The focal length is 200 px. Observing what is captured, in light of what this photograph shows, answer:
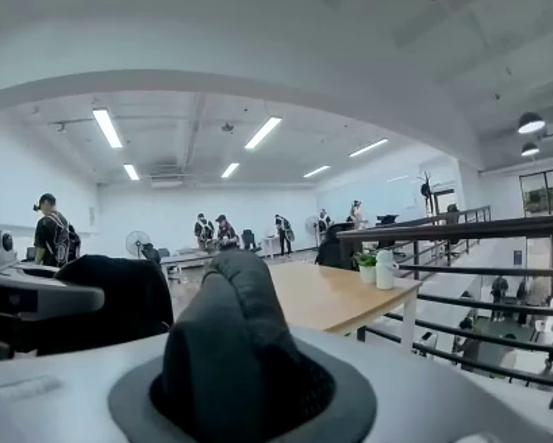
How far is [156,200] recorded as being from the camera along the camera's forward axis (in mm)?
5792

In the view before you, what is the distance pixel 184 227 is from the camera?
6118mm

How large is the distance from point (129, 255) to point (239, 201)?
406.4 cm

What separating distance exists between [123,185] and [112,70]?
590.9cm

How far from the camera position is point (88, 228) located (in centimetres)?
432.5

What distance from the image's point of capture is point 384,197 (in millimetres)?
5974

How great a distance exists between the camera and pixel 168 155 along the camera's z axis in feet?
16.906

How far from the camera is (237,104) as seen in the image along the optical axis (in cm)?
372.2

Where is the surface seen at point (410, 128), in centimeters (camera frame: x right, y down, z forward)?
(190.2, -126.5, 251.0)

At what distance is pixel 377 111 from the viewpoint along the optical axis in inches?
79.80

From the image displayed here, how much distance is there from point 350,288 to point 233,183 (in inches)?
238.70

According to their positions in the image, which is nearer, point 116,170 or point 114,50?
point 114,50

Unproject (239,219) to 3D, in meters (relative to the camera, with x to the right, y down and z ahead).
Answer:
(-1.221, -0.067, 6.767)

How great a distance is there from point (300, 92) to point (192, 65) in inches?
35.42

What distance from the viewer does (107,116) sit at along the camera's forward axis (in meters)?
2.056

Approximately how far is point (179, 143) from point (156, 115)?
1.480 meters

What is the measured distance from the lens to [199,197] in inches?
248.27

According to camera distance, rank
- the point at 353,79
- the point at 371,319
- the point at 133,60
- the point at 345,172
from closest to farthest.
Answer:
the point at 371,319 < the point at 133,60 < the point at 353,79 < the point at 345,172

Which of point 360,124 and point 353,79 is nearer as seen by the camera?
point 353,79

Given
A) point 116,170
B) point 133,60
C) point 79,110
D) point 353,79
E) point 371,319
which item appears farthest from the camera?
point 116,170

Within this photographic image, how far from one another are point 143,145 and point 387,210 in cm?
700.4

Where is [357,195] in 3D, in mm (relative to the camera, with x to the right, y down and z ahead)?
(2655, -845, 6529)

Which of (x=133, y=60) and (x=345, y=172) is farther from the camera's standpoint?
(x=345, y=172)
